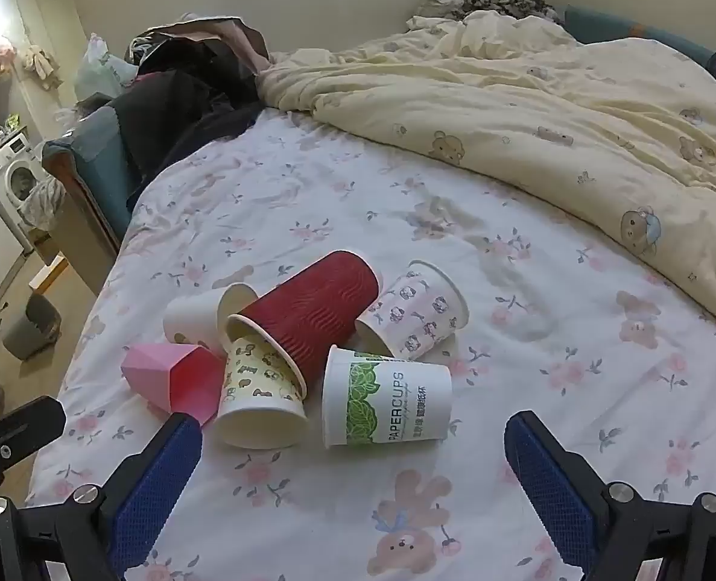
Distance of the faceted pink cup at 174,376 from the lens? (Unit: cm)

25.4

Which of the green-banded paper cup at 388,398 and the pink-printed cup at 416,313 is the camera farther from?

pink-printed cup

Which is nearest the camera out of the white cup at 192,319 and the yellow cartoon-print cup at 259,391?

yellow cartoon-print cup

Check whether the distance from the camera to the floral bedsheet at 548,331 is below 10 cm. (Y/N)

N

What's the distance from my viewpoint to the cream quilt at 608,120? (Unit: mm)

441

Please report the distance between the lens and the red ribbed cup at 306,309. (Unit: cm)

28.4

